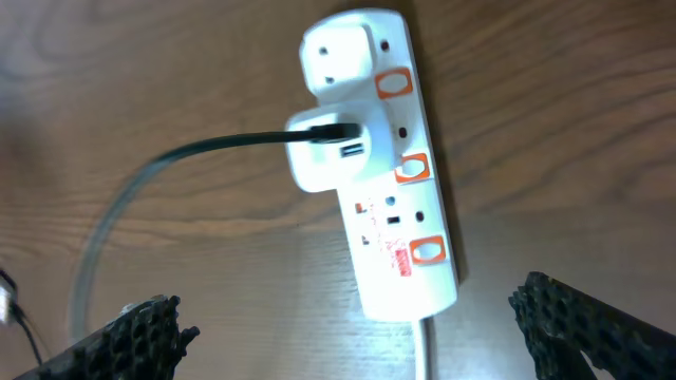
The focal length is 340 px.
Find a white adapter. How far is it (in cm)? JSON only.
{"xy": [376, 167], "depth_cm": 19.7}
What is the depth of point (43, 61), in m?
0.384
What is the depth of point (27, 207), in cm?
44.8
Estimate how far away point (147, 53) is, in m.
0.321
